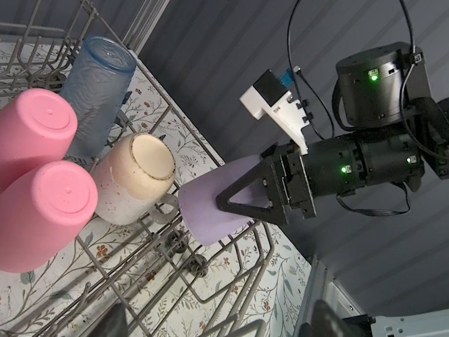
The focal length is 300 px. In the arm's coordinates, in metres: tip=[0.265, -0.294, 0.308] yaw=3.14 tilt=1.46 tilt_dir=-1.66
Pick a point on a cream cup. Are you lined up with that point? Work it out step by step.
Cream cup: pixel (135, 177)
Going straight down, the gripper lands: below the picture
Gap right in the picture ≈ 0.001 m
Gap up in the picture ≈ 0.220 m
Picture right, in the arm's axes = (cos(yaw), sin(yaw)) = (cos(3.14), sin(3.14)) = (-1.000, 0.002)
Picture up, in the arm's axes = (-sin(yaw), cos(yaw)) = (-0.002, -1.000)
Move = gap right · picture right + gap up · picture up = 0.001 · (-1.000, 0.002) + 0.220 · (-0.002, -1.000) = (-0.001, -0.220) m
Goal = tip + move = (0.265, -0.294) + (-0.001, -0.220) = (0.264, -0.514) m
Length of the move = √((-0.001)² + (-0.220)²) = 0.220 m
Lined up (within 0.02 m)? 0.220 ≥ 0.02, so no
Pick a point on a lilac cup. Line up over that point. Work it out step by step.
Lilac cup: pixel (203, 214)
Going straight down, the gripper lands: below the picture
Gap right in the picture ≈ 0.079 m
Gap up in the picture ≈ 0.189 m
Picture right, in the arm's axes = (cos(yaw), sin(yaw)) = (cos(3.14), sin(3.14)) = (-1.000, 0.002)
Picture up, in the arm's axes = (-sin(yaw), cos(yaw)) = (-0.002, -1.000)
Move = gap right · picture right + gap up · picture up = 0.079 · (-1.000, 0.002) + 0.189 · (-0.002, -1.000) = (-0.079, -0.189) m
Goal = tip + move = (0.265, -0.294) + (-0.079, -0.189) = (0.186, -0.483) m
Length of the move = √((-0.079)² + (-0.189)²) = 0.205 m
Lined up already (within 0.02 m)? 0.205 ≥ 0.02, so no
